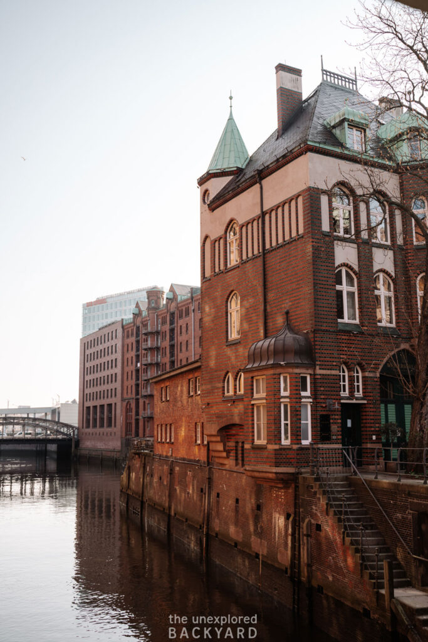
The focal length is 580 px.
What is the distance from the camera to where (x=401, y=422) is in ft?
74.8

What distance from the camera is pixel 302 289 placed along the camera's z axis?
21312 millimetres

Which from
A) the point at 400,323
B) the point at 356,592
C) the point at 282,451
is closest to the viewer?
the point at 356,592

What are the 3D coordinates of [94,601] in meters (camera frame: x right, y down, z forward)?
(-4.33, 10.21, 21.12)

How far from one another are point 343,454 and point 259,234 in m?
9.58

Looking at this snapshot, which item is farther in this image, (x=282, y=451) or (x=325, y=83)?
(x=325, y=83)

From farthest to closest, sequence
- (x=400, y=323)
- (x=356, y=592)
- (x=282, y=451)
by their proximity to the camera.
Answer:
1. (x=400, y=323)
2. (x=282, y=451)
3. (x=356, y=592)

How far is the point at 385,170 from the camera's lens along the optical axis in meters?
23.8

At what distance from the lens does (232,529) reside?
958 inches

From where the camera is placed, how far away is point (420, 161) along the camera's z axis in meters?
21.5

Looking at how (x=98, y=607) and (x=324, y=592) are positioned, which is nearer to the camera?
(x=324, y=592)

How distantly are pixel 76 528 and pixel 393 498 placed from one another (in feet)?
86.9

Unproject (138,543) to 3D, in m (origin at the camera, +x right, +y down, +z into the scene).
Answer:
(-4.10, 12.11, 31.62)

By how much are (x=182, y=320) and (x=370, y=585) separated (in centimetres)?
6313

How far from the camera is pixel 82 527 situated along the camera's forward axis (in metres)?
37.2

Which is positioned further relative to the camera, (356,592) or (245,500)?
(245,500)

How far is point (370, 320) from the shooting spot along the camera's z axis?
73.0 ft

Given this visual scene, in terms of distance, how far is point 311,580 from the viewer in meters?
17.5

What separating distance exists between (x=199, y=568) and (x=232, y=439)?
18.4 feet

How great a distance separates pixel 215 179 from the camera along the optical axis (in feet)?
95.0

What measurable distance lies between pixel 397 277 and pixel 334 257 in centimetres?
347

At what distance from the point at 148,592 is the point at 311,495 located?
813 cm

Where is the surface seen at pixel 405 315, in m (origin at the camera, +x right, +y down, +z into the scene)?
(7.57, -0.23, 22.91)
